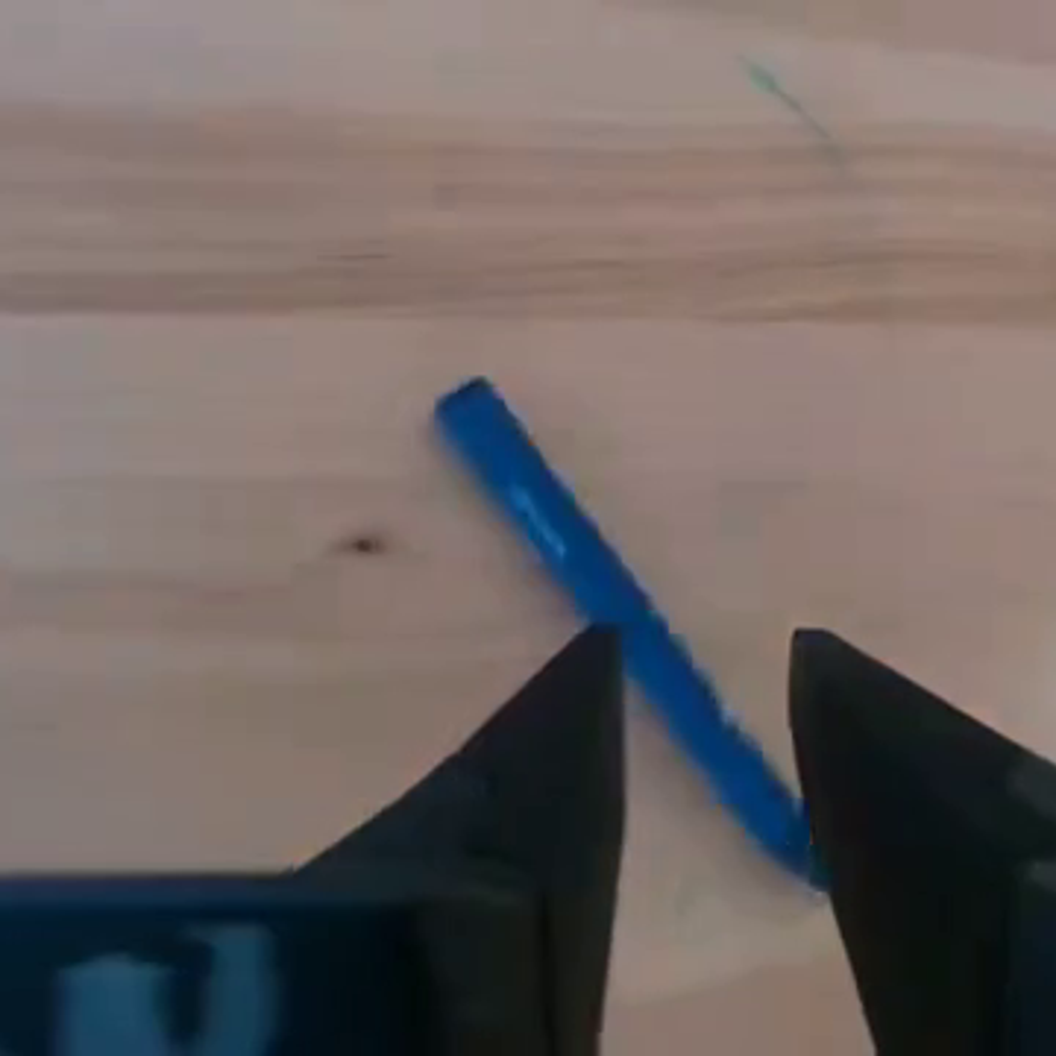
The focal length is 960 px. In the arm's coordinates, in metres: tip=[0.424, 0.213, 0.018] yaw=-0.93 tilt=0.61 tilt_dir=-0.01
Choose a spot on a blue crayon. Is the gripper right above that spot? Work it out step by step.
Blue crayon: pixel (617, 599)
Going straight down, the gripper lands at: (648, 685)
Offset right in the picture ≈ -0.004 m
Offset up in the picture ≈ 0.011 m
Picture right, in the arm's axes = (cos(yaw), sin(yaw)) = (cos(-0.93), sin(-0.93)) = (0.598, -0.802)
Picture up, in the arm's axes = (-sin(yaw), cos(yaw)) = (0.802, 0.598)
Move = offset right × picture right + offset up × picture up = -0.004 × (0.598, -0.802) + 0.011 × (0.802, 0.598) = (0.006, 0.010) m
New position = tip + move = (0.424, 0.213) + (0.006, 0.010) = (0.430, 0.223) m
Length of the move = √(0.006² + 0.010²) = 0.012 m
Lined up (within 0.02 m)? 0.012 < 0.02, so yes
